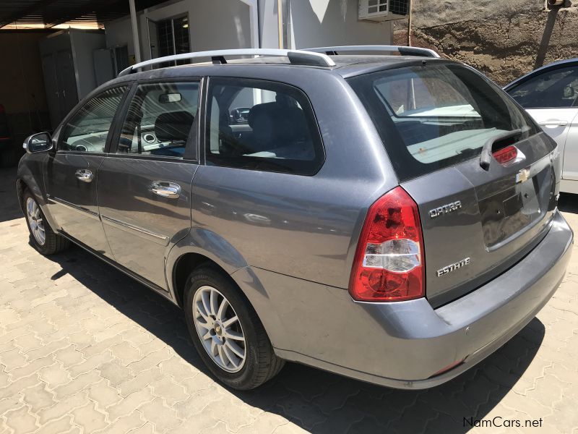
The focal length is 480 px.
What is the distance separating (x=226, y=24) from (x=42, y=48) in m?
7.17

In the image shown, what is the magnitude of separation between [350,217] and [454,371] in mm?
780

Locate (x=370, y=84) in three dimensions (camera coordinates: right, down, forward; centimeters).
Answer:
(37, -59, 217)

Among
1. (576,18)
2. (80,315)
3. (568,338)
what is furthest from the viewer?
(576,18)

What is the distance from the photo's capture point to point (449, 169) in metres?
2.05

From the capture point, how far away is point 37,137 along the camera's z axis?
4137 mm

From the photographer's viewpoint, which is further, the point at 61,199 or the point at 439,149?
the point at 61,199

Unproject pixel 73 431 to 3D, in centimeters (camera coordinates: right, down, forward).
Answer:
(-109, 108, 244)

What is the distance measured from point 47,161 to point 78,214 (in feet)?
2.29

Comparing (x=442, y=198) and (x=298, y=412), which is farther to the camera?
(x=298, y=412)

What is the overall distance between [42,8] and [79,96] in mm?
2078

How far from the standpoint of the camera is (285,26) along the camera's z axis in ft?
26.2

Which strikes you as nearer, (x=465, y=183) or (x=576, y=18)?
(x=465, y=183)

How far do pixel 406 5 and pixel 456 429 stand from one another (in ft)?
30.0

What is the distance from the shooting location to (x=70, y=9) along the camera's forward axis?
34.6ft

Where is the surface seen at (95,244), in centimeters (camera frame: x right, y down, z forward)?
(-146, 20, 364)

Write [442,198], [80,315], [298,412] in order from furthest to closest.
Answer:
[80,315] > [298,412] > [442,198]

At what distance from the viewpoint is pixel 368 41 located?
9.98 metres

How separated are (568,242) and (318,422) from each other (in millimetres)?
1655

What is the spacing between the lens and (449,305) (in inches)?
78.3

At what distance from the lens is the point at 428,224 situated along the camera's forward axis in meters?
1.89

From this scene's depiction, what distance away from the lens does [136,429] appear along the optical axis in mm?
2428

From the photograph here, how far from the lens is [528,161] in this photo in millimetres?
2387
